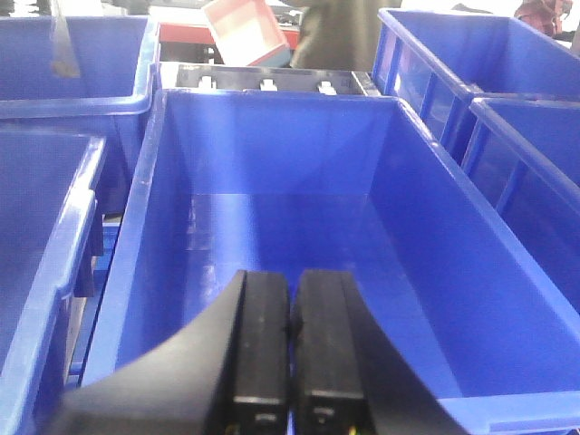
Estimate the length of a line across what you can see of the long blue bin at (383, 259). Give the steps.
True size ≈ 34.9 cm
Opposite edges: (121, 226), (550, 280)
Apparent size = √((550 - 121)² + (280 - 226)²) = 432 px
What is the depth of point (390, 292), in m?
0.563
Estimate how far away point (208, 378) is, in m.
0.072
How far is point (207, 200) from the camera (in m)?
0.684
